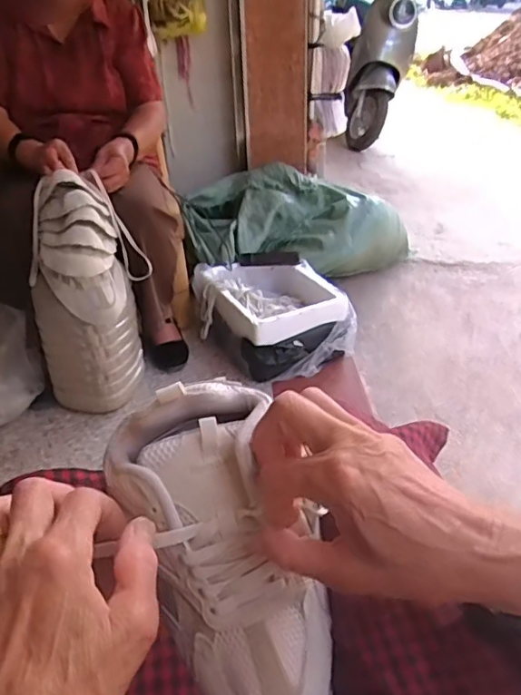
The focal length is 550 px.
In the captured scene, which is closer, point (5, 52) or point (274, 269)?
point (5, 52)

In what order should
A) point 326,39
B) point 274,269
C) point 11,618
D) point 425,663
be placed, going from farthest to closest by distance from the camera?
point 326,39
point 274,269
point 425,663
point 11,618

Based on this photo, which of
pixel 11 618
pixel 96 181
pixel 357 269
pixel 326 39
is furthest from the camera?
pixel 326 39

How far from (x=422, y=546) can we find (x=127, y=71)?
1.290m

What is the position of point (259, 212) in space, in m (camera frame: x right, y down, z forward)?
(-0.004, -0.398, 1.628)

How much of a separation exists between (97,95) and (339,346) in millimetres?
788

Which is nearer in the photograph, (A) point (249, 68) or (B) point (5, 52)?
(B) point (5, 52)

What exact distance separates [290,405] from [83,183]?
87.4cm

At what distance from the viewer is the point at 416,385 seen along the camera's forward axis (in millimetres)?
1323

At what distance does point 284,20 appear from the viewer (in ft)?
5.883

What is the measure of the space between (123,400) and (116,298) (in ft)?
0.839

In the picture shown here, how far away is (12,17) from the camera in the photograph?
115.9cm

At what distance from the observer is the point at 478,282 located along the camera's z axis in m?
1.823

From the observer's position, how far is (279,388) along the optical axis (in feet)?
4.232

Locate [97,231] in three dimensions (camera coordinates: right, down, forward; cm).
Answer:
(-29.9, -21.2, 101.3)

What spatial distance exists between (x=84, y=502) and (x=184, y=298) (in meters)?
1.217

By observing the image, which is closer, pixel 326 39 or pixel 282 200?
pixel 282 200

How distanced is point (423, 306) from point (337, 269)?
28.1cm

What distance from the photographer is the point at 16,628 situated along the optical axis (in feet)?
0.809

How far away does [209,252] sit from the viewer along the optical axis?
1.575 meters

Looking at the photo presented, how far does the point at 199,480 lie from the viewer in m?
0.334

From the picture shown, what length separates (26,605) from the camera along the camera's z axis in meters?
0.251

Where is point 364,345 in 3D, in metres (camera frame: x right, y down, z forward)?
(0.275, -0.006, 1.462)
